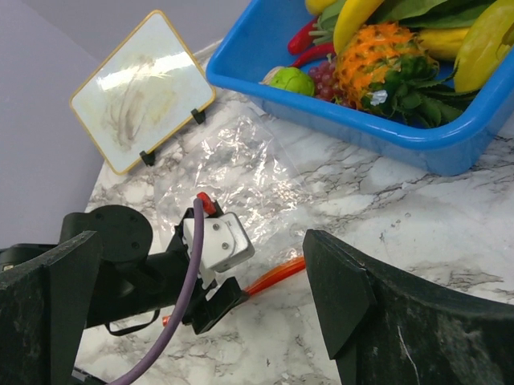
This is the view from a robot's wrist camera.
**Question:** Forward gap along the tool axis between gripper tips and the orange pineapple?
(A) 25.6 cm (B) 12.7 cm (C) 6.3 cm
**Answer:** A

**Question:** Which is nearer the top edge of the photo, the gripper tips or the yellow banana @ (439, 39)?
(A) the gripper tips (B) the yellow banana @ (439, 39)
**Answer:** B

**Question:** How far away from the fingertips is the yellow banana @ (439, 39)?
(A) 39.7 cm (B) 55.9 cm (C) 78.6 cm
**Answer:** A

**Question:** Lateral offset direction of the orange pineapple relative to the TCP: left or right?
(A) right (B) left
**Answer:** A

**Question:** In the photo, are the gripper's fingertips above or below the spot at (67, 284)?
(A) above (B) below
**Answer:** A

